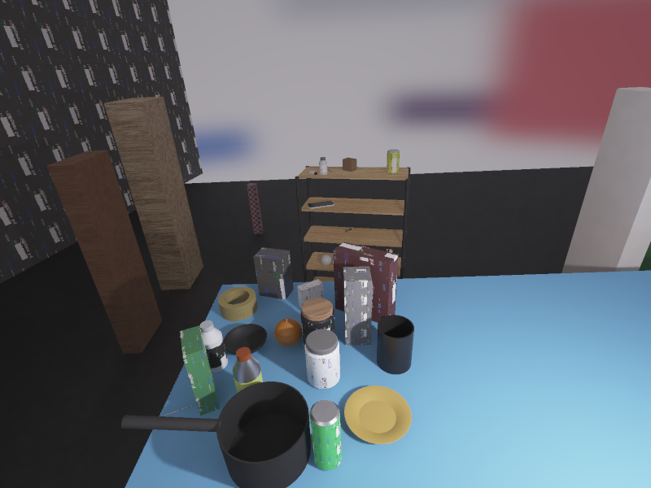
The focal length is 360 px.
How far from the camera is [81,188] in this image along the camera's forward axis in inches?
67.98

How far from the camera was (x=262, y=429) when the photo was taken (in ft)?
2.43

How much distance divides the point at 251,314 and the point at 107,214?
1.32m

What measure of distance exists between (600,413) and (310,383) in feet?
2.02

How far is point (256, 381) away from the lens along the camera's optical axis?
760 millimetres

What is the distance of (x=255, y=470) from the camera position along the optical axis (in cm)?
59.6

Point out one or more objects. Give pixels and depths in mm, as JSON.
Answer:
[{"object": "box", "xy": [310, 291], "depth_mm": 1080}, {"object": "mug", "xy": [395, 348], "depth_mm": 822}]

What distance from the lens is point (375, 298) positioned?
3.266ft

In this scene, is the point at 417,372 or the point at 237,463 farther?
the point at 417,372

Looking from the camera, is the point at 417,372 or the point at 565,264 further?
the point at 565,264

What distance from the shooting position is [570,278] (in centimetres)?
118.5

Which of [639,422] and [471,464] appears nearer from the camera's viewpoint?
[471,464]

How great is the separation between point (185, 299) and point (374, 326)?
206.9 cm

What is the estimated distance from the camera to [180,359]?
2.14 metres

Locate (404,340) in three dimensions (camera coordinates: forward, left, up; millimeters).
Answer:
(813, -181, -220)

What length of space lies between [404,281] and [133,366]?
1769 mm

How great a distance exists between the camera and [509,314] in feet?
3.40

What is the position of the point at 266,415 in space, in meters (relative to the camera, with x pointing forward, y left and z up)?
(0.771, 0.128, -0.371)
